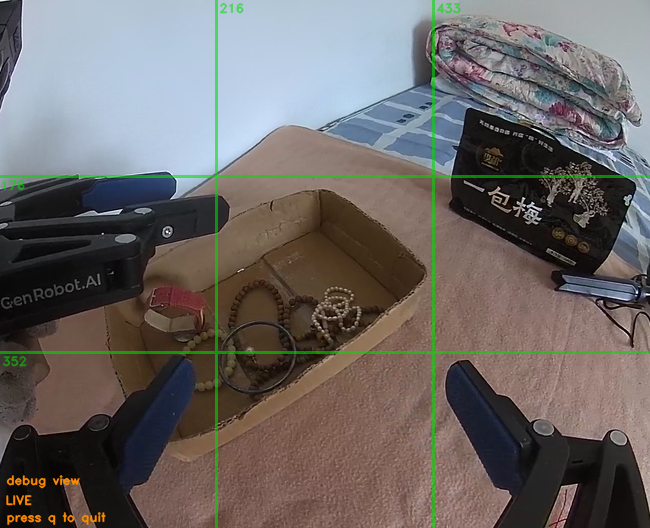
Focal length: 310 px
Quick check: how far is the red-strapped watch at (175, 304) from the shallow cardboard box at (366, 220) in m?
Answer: 0.194
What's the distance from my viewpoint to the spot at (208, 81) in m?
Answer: 0.401
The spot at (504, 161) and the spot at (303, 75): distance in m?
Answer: 0.431
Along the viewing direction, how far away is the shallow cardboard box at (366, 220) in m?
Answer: 0.305
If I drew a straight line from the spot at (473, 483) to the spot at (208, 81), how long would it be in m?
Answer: 0.588
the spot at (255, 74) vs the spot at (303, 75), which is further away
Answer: spot at (303, 75)
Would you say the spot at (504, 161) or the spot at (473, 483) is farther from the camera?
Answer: spot at (504, 161)
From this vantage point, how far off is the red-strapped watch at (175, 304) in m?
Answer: 0.238
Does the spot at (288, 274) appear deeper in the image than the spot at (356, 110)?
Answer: no
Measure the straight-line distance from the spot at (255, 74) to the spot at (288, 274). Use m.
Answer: 0.374
